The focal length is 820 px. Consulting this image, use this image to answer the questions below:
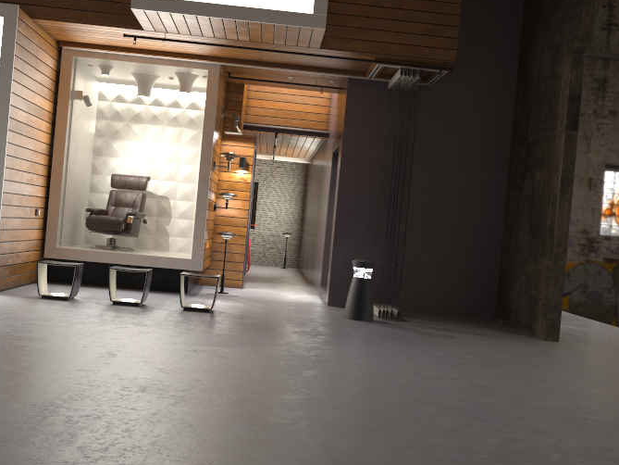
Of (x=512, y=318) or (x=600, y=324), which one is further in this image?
(x=600, y=324)

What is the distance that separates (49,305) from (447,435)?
522 centimetres

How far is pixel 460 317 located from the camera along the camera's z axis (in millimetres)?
10922

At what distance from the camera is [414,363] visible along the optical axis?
21.4ft

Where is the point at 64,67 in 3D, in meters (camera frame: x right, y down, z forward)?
(-3.13, -2.11, 10.50)

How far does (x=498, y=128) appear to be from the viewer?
1095 centimetres

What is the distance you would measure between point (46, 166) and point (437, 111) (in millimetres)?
5111

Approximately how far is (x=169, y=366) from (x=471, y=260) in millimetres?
6322

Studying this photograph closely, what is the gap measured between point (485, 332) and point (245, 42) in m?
4.31

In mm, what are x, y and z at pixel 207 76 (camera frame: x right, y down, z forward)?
(-1313, -2012, 10598)

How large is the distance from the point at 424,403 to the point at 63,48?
7.52m

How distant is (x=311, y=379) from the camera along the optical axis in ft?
17.9

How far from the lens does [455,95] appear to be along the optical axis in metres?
10.9

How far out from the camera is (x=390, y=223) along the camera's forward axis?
32.0 ft

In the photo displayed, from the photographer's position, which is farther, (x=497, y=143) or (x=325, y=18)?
(x=497, y=143)

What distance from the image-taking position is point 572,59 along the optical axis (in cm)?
897

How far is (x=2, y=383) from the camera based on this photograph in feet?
14.8

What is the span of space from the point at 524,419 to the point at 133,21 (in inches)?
258

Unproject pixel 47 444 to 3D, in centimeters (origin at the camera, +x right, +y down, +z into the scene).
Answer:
(-110, 89, 344)

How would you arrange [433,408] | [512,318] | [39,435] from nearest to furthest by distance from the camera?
1. [39,435]
2. [433,408]
3. [512,318]

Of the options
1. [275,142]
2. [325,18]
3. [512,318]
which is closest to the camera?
[325,18]

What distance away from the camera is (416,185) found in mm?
10905

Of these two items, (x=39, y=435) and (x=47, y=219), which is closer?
(x=39, y=435)
